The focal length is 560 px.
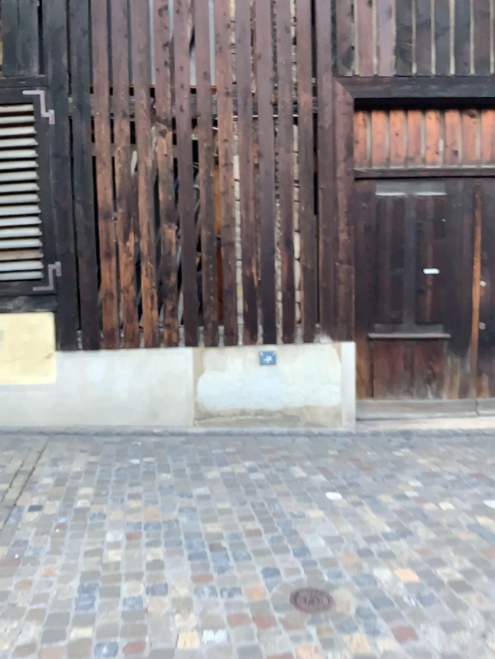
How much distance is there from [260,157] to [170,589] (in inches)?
140

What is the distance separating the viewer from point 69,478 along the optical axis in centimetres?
364

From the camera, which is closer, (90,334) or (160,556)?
(160,556)

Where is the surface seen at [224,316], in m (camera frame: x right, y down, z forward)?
(-0.19, -0.05, 4.84)

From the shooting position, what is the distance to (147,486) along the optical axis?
3559 millimetres

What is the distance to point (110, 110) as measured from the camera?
15.2 feet

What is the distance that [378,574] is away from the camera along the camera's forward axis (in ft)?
8.34

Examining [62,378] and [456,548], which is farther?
[62,378]

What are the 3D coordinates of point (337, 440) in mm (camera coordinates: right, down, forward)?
(767, 992, 4664)

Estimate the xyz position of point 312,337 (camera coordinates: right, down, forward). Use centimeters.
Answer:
(58, 13, 490)

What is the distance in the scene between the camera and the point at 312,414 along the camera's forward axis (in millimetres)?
4980

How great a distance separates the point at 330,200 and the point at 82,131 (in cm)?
217

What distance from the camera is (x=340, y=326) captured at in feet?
16.1

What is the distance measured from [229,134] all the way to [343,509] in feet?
10.5

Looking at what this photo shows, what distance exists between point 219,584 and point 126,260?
2982mm

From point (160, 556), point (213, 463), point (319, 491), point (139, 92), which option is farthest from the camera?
point (139, 92)

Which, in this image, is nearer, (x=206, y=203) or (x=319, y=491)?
(x=319, y=491)

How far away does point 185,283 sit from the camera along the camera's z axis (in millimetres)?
4793

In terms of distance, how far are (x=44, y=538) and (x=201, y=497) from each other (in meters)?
0.94

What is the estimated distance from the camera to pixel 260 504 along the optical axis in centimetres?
331

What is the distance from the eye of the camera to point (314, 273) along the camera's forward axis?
489cm

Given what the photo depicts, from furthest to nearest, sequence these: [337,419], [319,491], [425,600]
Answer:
[337,419], [319,491], [425,600]

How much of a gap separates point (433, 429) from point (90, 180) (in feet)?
12.0
